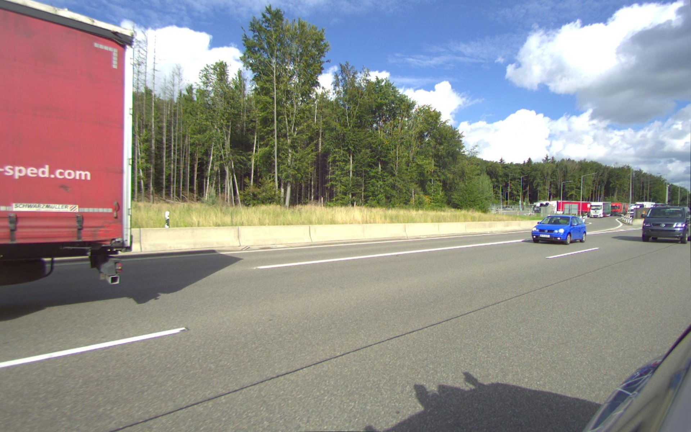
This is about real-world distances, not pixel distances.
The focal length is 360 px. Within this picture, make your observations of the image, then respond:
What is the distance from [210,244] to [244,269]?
197 inches

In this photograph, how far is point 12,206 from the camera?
4280 millimetres

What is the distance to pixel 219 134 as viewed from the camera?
51.6 metres

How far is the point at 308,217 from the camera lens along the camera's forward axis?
77.1ft

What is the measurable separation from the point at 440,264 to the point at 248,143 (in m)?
60.9

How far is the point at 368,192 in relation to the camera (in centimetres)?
6995

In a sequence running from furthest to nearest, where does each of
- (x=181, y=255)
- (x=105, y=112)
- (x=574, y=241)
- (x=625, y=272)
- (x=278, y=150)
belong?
(x=278, y=150) > (x=574, y=241) > (x=181, y=255) > (x=625, y=272) > (x=105, y=112)

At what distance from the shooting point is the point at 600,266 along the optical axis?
9.76m

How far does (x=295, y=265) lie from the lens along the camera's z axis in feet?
31.8

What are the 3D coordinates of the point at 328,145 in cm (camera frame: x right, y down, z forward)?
(-207, -1094, 6169)

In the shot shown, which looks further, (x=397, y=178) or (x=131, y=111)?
(x=397, y=178)

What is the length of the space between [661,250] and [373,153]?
57.9m

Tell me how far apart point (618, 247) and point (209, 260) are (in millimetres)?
16835

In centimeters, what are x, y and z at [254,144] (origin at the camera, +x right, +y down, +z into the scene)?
(-1368, -1015, 5642)

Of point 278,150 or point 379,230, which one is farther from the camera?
point 278,150

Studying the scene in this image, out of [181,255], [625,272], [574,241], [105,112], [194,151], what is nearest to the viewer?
[105,112]

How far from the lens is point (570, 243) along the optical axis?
17300 mm

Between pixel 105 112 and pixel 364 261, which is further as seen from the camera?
pixel 364 261

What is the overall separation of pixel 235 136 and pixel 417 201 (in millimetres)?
32102

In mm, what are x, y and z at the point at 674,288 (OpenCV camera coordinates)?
(6659, 1464, 7130)

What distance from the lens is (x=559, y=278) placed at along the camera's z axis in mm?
8017

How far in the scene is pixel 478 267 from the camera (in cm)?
961

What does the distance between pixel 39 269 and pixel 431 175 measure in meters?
70.7
